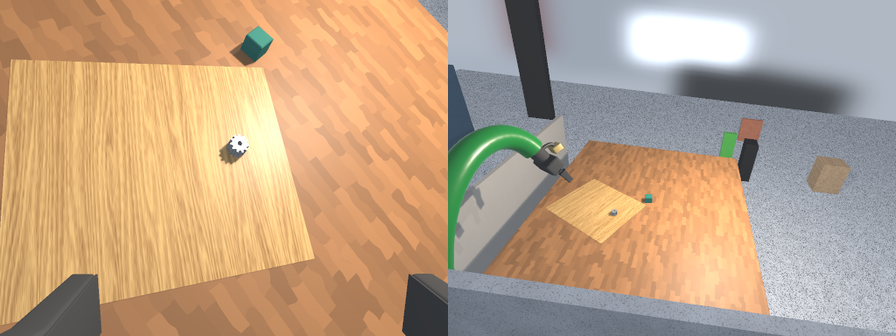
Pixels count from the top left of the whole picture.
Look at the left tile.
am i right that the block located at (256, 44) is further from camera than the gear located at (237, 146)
yep
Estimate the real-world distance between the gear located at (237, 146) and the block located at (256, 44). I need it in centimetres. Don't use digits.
seventeen centimetres
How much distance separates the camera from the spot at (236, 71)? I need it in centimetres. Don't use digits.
forty-three centimetres
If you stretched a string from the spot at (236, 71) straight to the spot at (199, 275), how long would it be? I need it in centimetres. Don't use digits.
twenty-nine centimetres
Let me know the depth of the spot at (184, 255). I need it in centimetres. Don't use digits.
thirty-one centimetres
